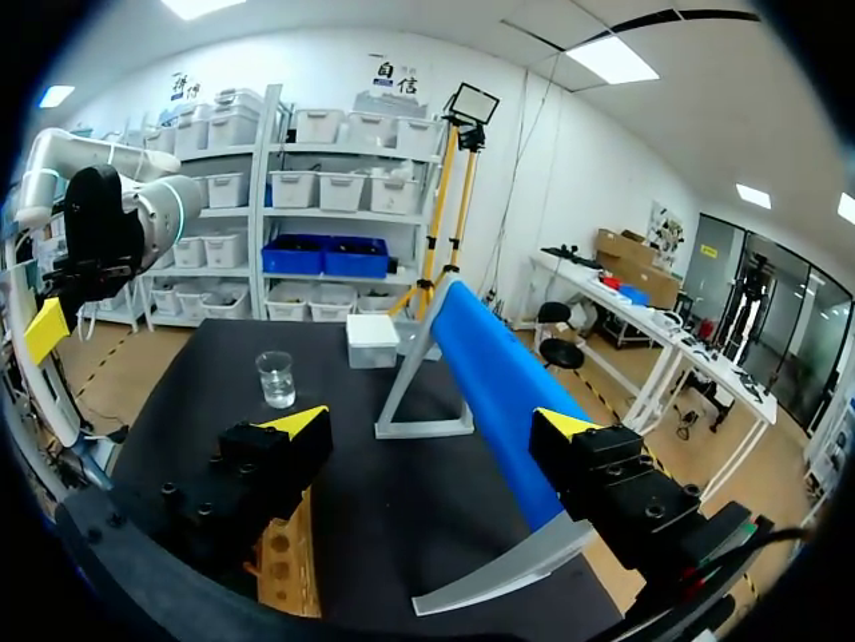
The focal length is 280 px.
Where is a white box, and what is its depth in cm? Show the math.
Pixel: (372, 341)
Opposite edges: (348, 341), (400, 341)
Apparent size = 400 - 348 = 52 px
Physical size ~ 10.7 cm
Depth = focal length * physical size / apparent size = 280 * 10.7 / 52 = 57.6 cm
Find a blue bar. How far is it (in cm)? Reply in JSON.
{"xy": [484, 381], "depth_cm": 21.4}
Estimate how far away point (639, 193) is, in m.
2.781
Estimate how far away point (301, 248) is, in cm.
188.3
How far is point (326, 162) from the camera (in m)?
1.818
